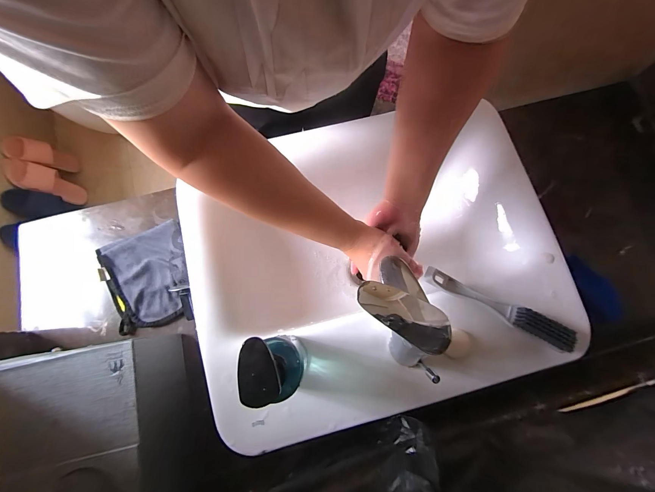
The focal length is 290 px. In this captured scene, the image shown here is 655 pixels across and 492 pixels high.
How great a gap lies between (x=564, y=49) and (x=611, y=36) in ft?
0.253

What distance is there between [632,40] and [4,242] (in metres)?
1.822

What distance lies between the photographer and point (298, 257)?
0.530 meters

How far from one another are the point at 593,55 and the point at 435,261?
1.976 feet

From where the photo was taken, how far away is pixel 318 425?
0.383 metres

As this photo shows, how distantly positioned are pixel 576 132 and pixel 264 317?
27.92 inches

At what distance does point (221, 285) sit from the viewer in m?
0.431

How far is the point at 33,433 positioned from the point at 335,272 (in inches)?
17.96

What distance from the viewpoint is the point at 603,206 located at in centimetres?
57.8

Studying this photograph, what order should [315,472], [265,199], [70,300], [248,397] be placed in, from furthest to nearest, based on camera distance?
[70,300] → [315,472] → [265,199] → [248,397]

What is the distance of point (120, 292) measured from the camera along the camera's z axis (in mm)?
503

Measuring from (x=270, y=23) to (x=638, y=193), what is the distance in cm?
78.0

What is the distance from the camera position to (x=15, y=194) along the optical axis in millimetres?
1059

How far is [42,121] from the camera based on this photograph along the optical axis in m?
1.278

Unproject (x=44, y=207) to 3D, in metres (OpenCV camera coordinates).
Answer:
(-1.071, -0.144, 1.108)

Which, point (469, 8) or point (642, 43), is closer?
point (469, 8)

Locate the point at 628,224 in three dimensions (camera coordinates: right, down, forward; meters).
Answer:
(0.603, -0.044, 0.587)

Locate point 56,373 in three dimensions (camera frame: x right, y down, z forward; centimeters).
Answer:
(-32.8, 15.4, 35.6)

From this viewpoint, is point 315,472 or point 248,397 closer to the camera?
point 248,397

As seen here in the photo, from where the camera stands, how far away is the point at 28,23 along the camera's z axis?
0.494ft

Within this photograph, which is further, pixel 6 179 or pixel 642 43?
pixel 6 179

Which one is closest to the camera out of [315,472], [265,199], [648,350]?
[265,199]

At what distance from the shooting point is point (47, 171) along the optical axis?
46.04 inches
